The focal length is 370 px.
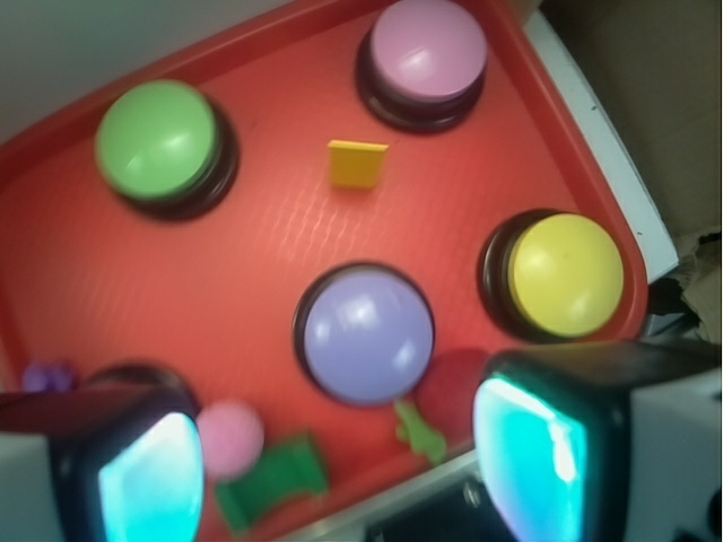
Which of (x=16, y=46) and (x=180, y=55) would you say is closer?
(x=16, y=46)

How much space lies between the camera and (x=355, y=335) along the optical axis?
0.655 feet

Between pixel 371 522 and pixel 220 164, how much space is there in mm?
233

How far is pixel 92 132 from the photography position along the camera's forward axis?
24.2cm

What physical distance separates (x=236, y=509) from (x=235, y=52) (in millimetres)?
283

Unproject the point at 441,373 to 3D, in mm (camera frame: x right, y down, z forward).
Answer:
(54, 53, 204)

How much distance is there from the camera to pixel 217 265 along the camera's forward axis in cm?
23.7

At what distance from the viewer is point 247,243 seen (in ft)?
0.78

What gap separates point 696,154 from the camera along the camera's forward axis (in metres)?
0.22

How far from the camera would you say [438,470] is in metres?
0.22

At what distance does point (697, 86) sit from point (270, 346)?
12.30 inches

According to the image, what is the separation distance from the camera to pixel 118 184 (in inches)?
8.37

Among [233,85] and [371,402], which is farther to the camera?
[233,85]

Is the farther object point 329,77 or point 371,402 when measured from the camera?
point 329,77

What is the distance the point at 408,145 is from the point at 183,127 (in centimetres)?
14.2

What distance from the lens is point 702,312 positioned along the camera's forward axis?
0.23 metres

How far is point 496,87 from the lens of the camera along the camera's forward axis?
0.839 feet

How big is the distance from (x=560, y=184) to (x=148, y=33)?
288mm

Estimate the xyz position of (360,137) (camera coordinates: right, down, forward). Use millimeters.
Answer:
(12, -94, 249)

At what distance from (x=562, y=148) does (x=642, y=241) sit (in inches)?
3.53

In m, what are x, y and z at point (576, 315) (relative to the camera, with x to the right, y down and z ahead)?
(0.131, 0.022, 0.204)
